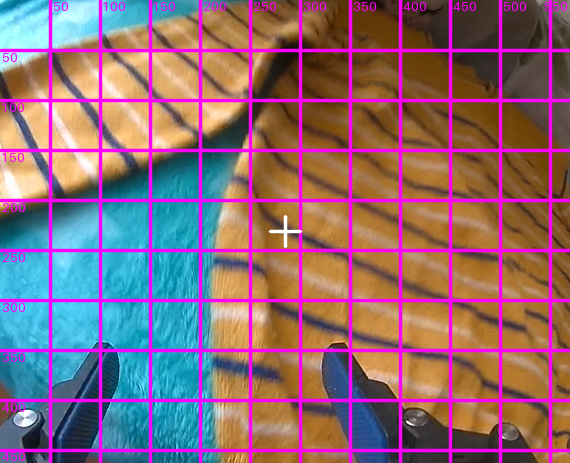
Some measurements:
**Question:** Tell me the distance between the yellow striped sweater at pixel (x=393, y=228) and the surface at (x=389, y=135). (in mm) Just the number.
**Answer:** 81

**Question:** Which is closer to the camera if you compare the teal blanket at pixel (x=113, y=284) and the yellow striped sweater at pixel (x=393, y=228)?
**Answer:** teal blanket

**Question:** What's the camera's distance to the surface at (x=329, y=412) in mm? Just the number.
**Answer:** 146

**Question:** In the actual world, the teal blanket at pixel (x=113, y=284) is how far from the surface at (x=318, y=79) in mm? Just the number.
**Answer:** 209

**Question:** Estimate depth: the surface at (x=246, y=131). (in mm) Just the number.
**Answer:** 209

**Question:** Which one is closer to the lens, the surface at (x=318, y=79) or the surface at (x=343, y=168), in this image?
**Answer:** surface at (x=343, y=168)

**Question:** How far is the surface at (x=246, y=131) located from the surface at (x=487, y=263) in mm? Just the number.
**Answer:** 183

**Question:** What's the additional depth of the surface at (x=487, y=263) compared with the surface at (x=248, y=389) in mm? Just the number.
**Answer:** 87

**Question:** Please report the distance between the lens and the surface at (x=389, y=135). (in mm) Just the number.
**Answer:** 250

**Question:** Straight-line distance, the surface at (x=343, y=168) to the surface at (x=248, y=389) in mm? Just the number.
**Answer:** 149

